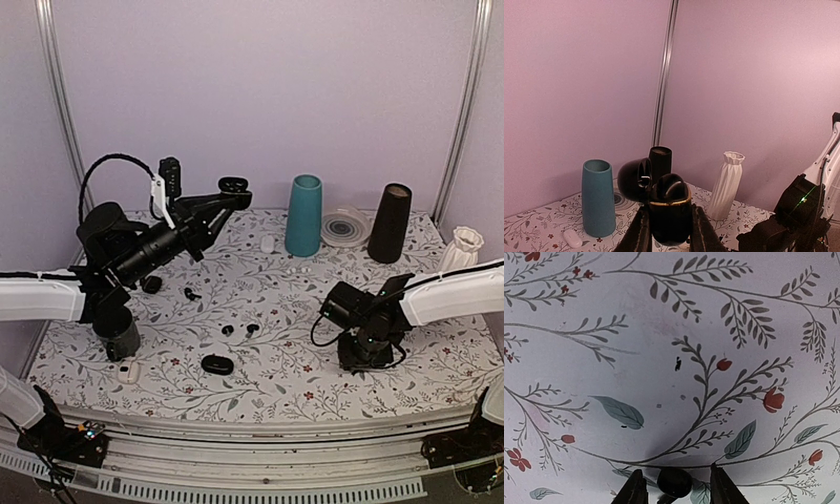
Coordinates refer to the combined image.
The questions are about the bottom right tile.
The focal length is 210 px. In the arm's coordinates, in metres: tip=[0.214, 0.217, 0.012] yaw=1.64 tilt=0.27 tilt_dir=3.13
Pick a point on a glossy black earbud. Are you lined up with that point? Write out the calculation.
Glossy black earbud: at (674, 482)
Where the gripper would land: (677, 474)
Gap right in the picture ≈ -0.002 m
Gap up in the picture ≈ -0.004 m
Picture right, in the arm's axes = (cos(yaw), sin(yaw)) = (cos(1.64), sin(1.64)) = (-0.069, 0.998)
Picture up, in the arm's axes = (-sin(yaw), cos(yaw)) = (-0.998, -0.069)
Move = gap right × picture right + gap up × picture up = -0.002 × (-0.069, 0.998) + (-0.004) × (-0.998, -0.069) = (0.004, -0.002) m
New position = tip + move = (0.214, 0.217) + (0.004, -0.002) = (0.218, 0.215) m
Distance to move = √(0.004² + (-0.002)²) = 0.004 m
Lined up (within 0.02 m)? 0.004 < 0.02, so yes
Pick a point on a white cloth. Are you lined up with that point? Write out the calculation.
White cloth: at (662, 317)
Where the gripper would land: (677, 474)
Gap right in the picture ≈ -0.005 m
Gap up in the picture ≈ 0.076 m
Picture right, in the arm's axes = (cos(yaw), sin(yaw)) = (cos(1.64), sin(1.64)) = (-0.069, 0.998)
Picture up, in the arm's axes = (-sin(yaw), cos(yaw)) = (-0.998, -0.069)
Move = gap right × picture right + gap up × picture up = -0.005 × (-0.069, 0.998) + 0.076 × (-0.998, -0.069) = (-0.076, -0.010) m
New position = tip + move = (0.214, 0.217) + (-0.076, -0.010) = (0.138, 0.207) m
Distance to move = √((-0.076)² + (-0.010)²) = 0.077 m
Lined up (within 0.02 m)? 0.077 ≥ 0.02, so no
